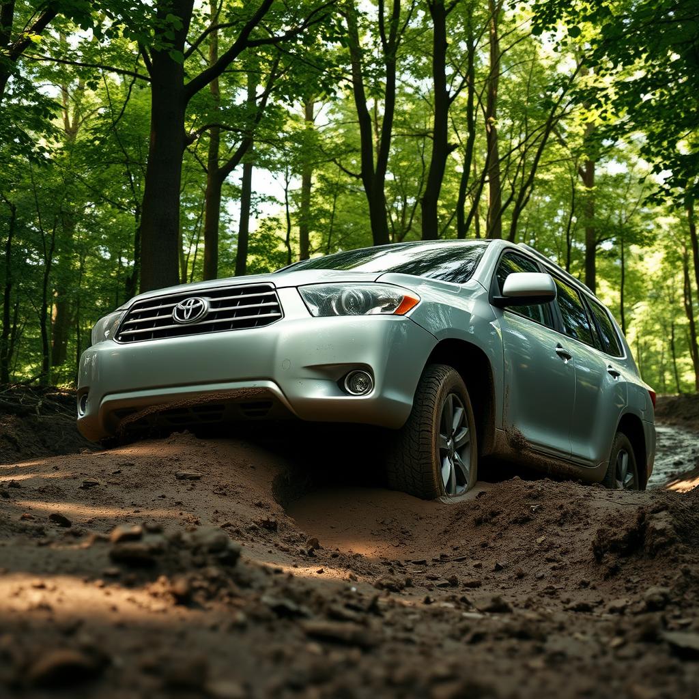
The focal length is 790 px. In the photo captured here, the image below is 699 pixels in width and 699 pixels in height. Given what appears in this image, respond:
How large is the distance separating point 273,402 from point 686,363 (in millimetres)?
45159

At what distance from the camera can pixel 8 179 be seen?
15.6m

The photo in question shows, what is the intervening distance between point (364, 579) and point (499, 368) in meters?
2.53

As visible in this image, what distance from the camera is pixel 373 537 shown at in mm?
3984

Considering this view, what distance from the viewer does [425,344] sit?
447cm

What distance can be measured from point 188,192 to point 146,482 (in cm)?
2225

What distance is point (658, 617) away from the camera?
6.97ft

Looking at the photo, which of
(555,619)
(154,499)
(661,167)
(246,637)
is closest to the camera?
(246,637)

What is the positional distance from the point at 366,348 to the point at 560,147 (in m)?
22.8

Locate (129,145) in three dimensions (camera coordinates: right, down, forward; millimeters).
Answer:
(-4407, -4079, 15742)

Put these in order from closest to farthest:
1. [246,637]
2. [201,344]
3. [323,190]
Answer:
[246,637]
[201,344]
[323,190]

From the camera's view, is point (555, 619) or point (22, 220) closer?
point (555, 619)

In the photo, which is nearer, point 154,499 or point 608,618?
point 608,618

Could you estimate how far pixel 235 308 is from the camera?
455 cm

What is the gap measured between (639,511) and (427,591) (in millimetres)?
1166

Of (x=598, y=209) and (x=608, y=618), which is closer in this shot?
(x=608, y=618)

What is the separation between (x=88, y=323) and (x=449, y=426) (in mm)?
26911

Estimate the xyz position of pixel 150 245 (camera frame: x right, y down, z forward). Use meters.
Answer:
(-2.54, -1.33, 10.02)

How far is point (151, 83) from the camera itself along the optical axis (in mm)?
10547

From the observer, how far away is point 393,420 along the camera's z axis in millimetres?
4211

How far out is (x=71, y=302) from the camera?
65.1ft

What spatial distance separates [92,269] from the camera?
880 inches

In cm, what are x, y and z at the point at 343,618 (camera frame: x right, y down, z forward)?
(-2, 67, 197)
